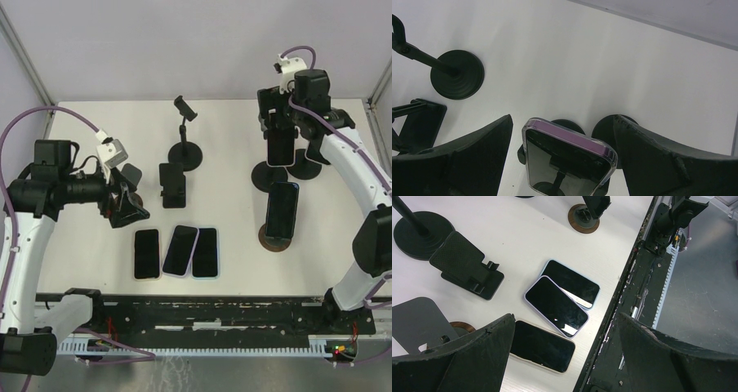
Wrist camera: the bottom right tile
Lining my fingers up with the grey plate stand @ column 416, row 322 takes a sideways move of 22.0 cm to the left.
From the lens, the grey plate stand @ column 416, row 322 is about 25.7 cm away.
